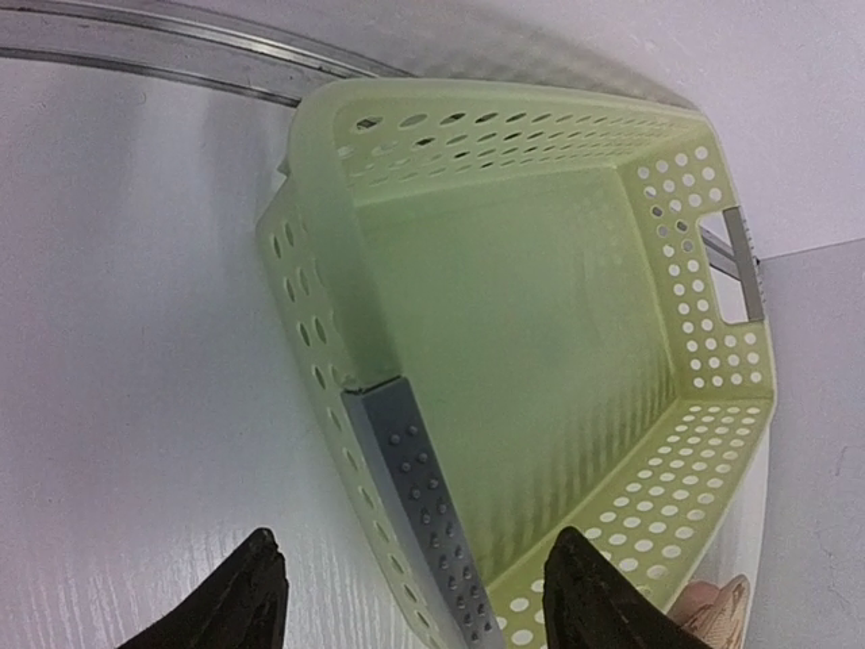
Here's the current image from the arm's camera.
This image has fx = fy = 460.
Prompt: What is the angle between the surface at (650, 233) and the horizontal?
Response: approximately 82 degrees

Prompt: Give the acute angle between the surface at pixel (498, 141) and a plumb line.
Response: approximately 3 degrees

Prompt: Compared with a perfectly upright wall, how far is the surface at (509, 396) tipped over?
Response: approximately 90 degrees

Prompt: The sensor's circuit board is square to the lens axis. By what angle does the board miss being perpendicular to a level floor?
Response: approximately 54 degrees

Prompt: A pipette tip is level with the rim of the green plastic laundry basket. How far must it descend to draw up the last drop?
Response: approximately 0.080 metres

